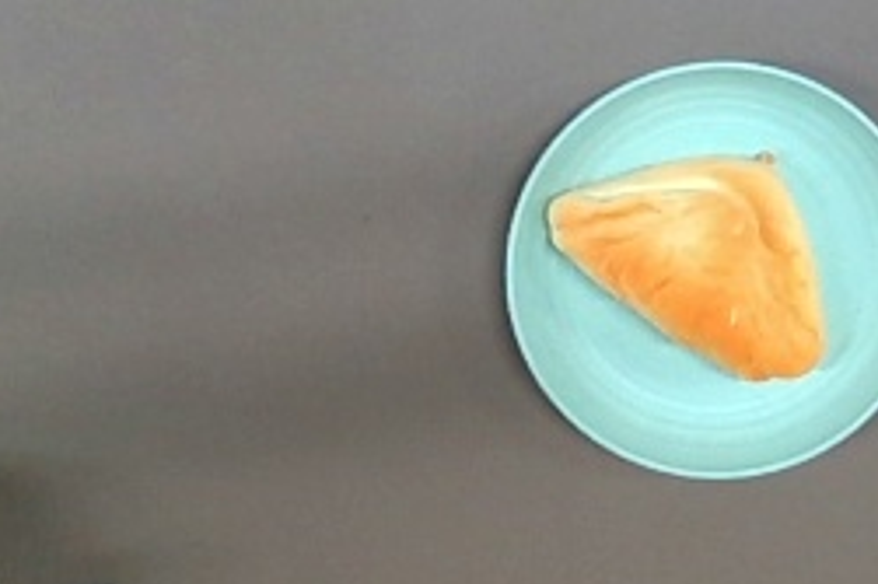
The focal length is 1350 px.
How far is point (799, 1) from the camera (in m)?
0.637
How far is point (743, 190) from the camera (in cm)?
62.2
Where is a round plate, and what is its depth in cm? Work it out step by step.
Position in the image: (624, 386)
Endpoints: (720, 64), (720, 477)
Size in the image = 477 - 64 = 413 px
Physical size ~ 19.8 cm
Distance = focal length * physical size / size in the image = 1350 * 19.8 / 413 = 64.7 cm
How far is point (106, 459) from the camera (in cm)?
66.1
